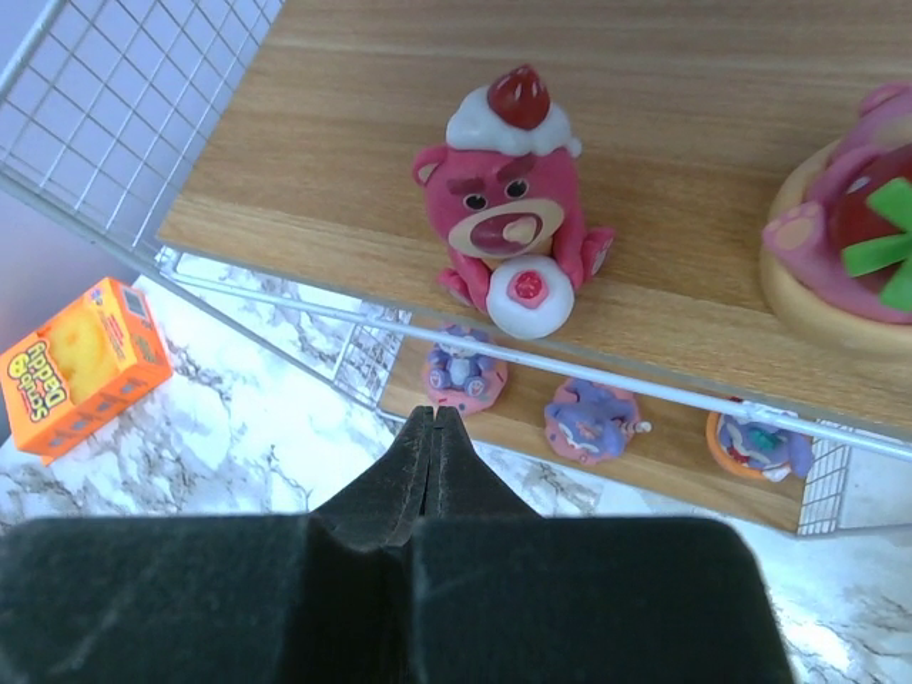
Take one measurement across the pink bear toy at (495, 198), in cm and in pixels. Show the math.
True size ≈ 3.6 cm
Edge pixels: (431, 223), (574, 168)
Apparent size = √((574 - 431)² + (223 - 168)²) = 153 px
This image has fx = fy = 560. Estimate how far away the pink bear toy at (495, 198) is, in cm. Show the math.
Distance = focal length × true size / apparent size = 560 × 3.6 / 153 = 13.2 cm
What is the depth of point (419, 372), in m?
0.427
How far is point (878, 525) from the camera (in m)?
0.332
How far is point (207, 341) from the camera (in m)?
0.509
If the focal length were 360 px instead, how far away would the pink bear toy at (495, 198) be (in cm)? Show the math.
Distance = focal length × true size / apparent size = 360 × 3.6 / 153 = 8.5 cm
